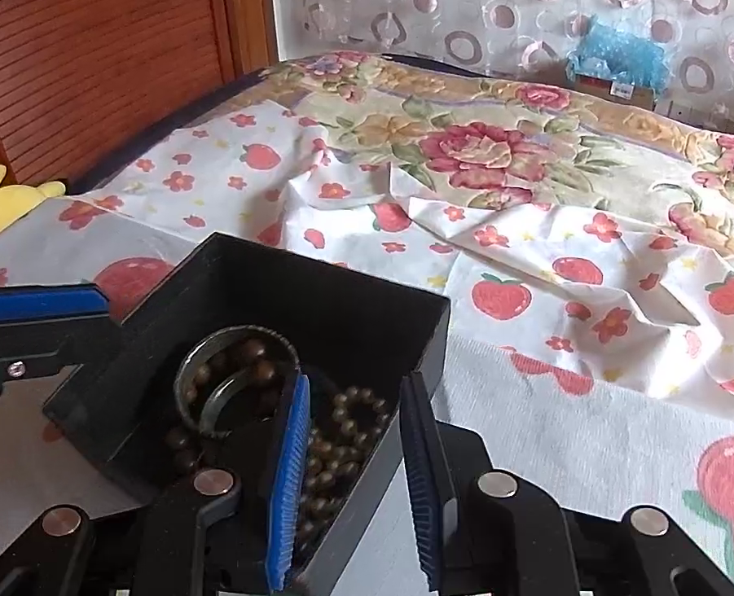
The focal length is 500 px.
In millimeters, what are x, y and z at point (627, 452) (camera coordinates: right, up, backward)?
(123, -75, -208)

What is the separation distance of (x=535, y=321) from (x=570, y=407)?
15.68 inches

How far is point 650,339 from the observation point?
1.649 ft

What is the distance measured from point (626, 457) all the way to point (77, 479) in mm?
264

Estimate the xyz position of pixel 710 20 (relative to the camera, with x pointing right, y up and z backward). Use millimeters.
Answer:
(1245, 959, -1274)

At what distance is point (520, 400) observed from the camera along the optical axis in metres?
0.23

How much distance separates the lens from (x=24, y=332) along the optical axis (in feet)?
0.41

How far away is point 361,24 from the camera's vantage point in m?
1.92

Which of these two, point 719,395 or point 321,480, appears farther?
point 719,395

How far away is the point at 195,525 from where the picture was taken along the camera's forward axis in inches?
2.65

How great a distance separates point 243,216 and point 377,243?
0.23 m

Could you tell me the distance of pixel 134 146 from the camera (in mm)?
933

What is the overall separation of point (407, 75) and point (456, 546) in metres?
1.32

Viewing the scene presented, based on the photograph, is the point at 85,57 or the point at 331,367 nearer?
the point at 331,367

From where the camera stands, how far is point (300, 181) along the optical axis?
807 millimetres

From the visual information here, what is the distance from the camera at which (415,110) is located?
44.22 inches

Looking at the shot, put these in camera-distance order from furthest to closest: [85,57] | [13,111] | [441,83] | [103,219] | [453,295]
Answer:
[441,83] > [85,57] > [13,111] > [453,295] > [103,219]

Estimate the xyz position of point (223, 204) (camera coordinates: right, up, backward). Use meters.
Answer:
(-0.239, 0.154, -0.804)

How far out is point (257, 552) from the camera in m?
0.07

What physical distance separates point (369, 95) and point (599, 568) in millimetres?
1222

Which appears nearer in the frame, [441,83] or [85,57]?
[85,57]

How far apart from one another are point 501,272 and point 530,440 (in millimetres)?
488

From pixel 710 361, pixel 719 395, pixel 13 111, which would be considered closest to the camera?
pixel 719 395
